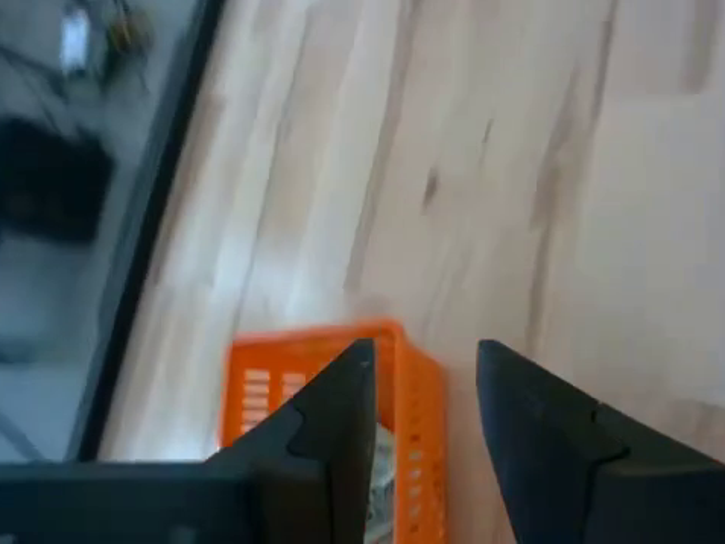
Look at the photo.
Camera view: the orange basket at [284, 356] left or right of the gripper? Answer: Left
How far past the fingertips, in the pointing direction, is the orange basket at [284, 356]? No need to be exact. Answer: 14 cm
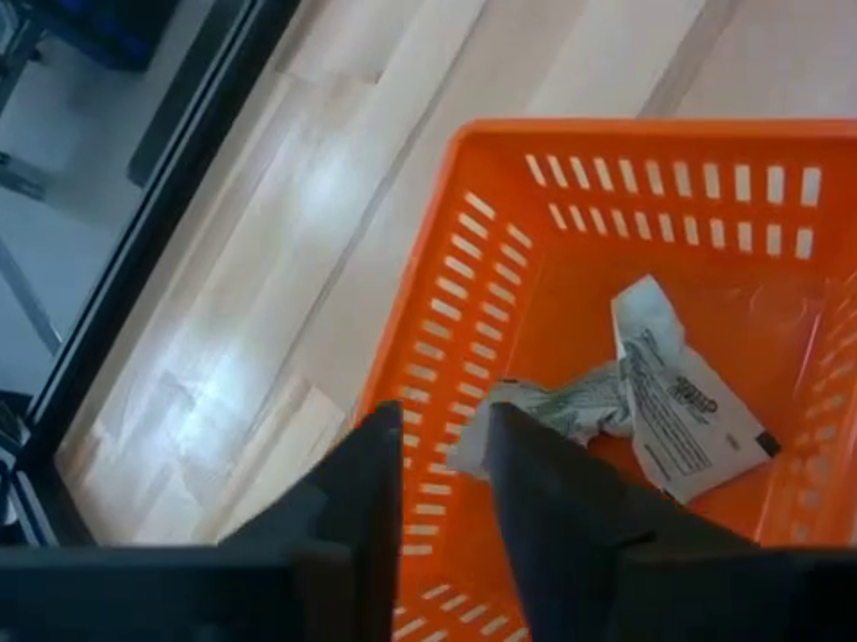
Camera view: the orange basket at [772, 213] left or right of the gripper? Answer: Right
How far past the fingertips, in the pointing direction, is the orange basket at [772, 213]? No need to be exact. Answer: 5 cm
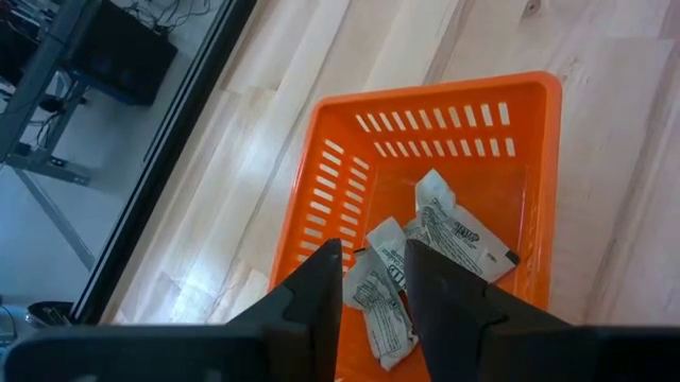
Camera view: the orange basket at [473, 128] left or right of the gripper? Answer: Right
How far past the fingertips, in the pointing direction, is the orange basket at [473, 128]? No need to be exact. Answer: 6 cm
